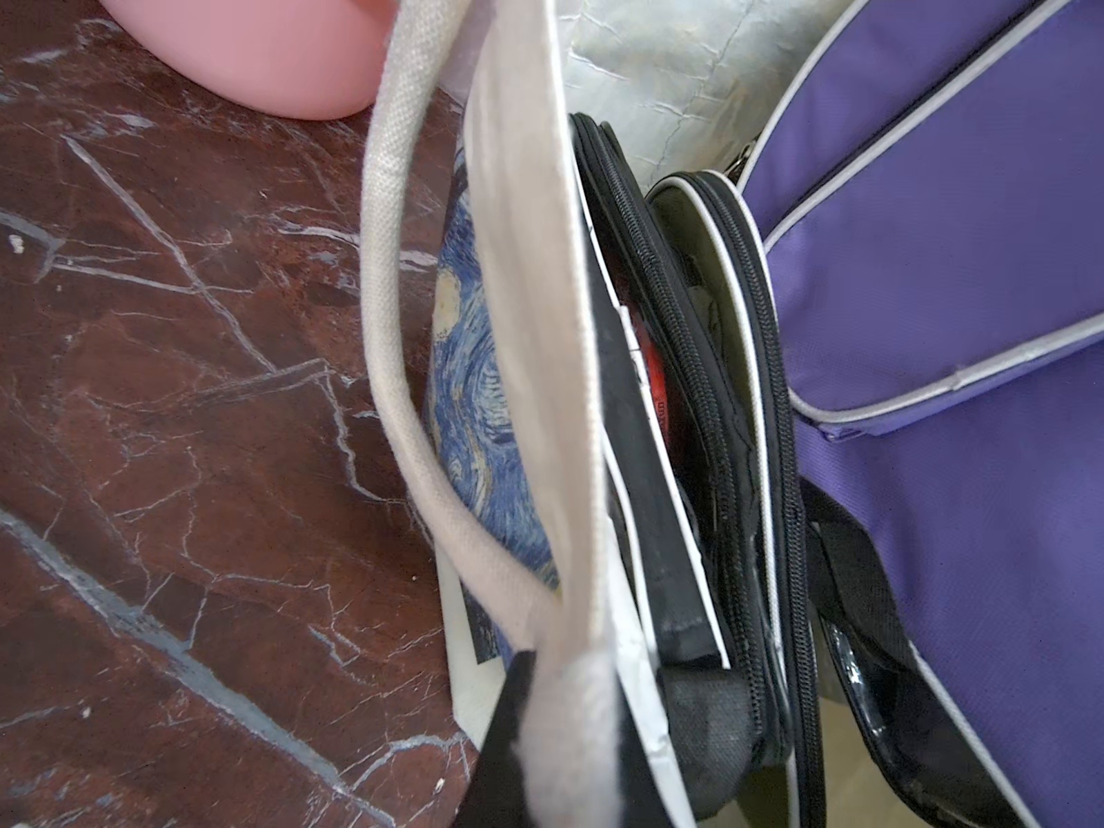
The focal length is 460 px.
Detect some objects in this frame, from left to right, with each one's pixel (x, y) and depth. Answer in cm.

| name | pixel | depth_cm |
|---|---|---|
| pink plastic container | [306, 59] | 25.7 |
| black zippered case | [719, 559] | 13.6 |

